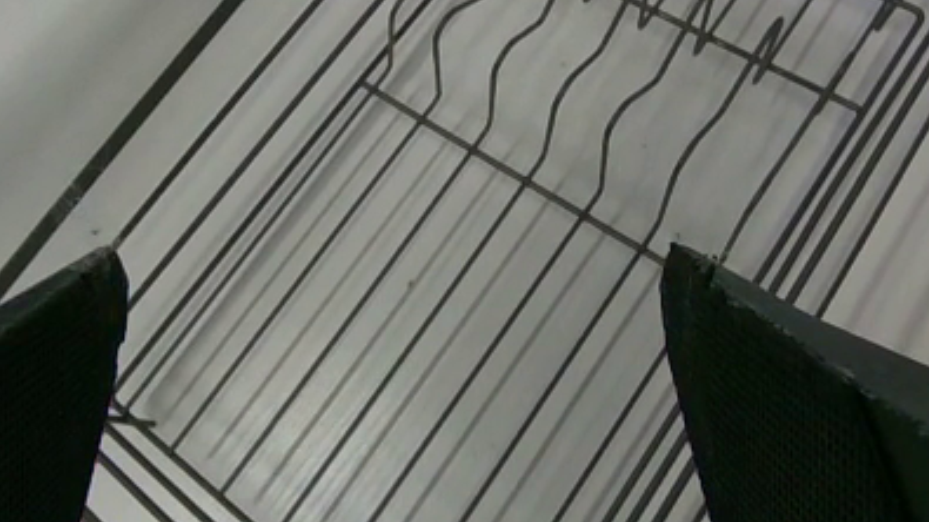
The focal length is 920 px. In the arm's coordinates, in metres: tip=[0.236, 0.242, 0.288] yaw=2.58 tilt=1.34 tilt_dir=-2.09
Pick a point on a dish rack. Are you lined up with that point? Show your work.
Dish rack: at (408, 184)
Spot straight below the gripper: (511, 480)
Error right in the picture ≈ -0.042 m
Error up in the picture ≈ 0.140 m
Picture right, in the arm's axes = (cos(yaw), sin(yaw)) = (cos(2.58), sin(2.58)) = (-0.846, 0.533)
Picture up, in the arm's axes = (-sin(yaw), cos(yaw)) = (-0.533, -0.846)
Move = error right × picture right + error up × picture up = -0.042 × (-0.846, 0.533) + 0.140 × (-0.533, -0.846) = (-0.039, -0.141) m
New position = tip + move = (0.236, 0.242) + (-0.039, -0.141) = (0.197, 0.101) m
Distance to move = √((-0.039)² + (-0.141)²) = 0.146 m
Lined up (within 0.02 m)? 0.146 ≥ 0.02, so no
